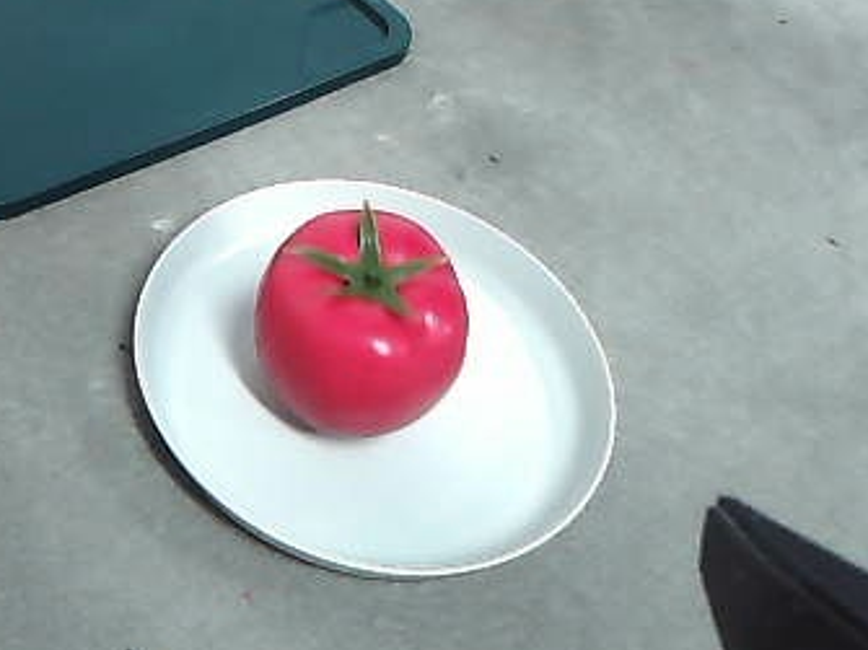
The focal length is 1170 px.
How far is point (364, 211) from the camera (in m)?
0.445
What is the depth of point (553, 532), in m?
0.415
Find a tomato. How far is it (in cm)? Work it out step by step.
Position in the image: (361, 312)
Opposite edges: (309, 220), (409, 421)
Apparent size = sqrt((409 - 309)^2 + (421 - 220)^2) = 225 px
Actual size ≈ 8.4 cm
Distance = focal length * actual size / apparent size = 1170 * 8.4 / 225 = 43.7 cm
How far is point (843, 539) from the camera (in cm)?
45.1
